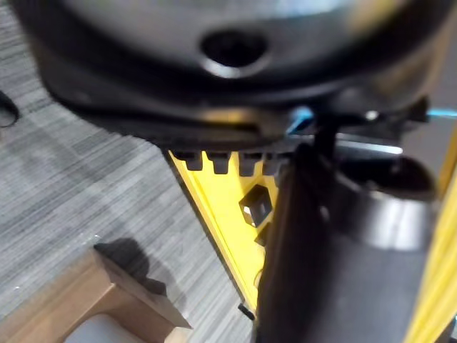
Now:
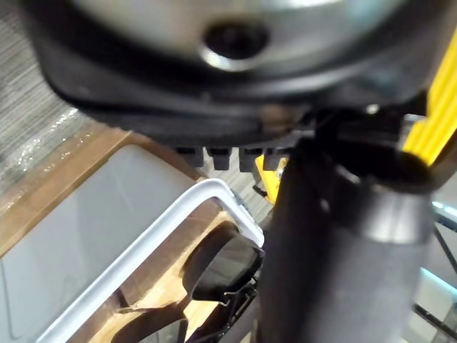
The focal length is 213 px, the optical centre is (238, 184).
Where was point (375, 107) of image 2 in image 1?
moved
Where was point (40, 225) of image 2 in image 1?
out of view
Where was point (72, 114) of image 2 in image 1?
[52, 266]
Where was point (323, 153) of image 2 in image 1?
on the gripper
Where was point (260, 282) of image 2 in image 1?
on the gripper
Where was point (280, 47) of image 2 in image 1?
moved
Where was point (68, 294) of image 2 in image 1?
out of view
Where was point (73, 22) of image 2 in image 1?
on the gripper
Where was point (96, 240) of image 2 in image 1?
out of view
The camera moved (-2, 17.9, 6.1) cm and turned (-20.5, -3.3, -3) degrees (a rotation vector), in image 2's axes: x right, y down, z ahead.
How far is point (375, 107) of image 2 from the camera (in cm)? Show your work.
In image 1: it moved, so can't triangulate
Estimated depth ≈ 4.8 cm
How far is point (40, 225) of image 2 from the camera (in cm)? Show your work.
In image 1: out of view, so can't triangulate
Estimated depth ≈ 50.2 cm
